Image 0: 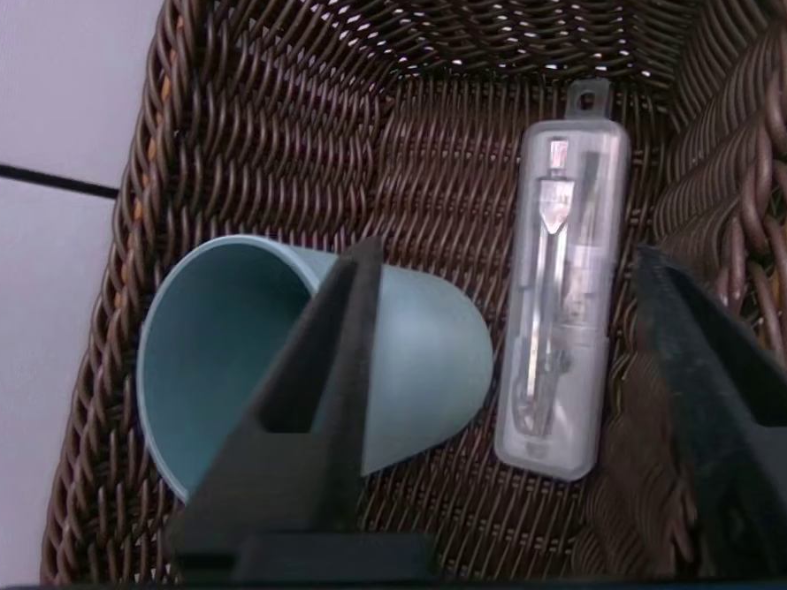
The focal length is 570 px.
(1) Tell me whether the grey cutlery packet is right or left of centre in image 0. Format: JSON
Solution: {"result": "right"}
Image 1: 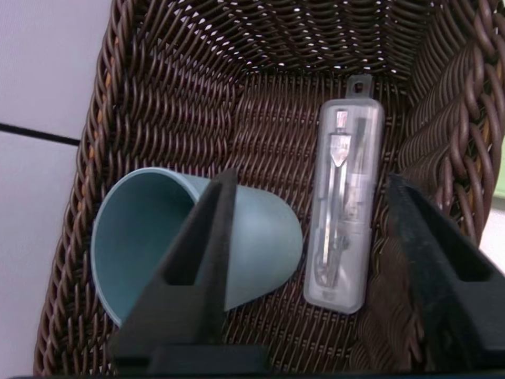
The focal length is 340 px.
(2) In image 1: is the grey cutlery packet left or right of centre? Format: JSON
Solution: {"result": "right"}
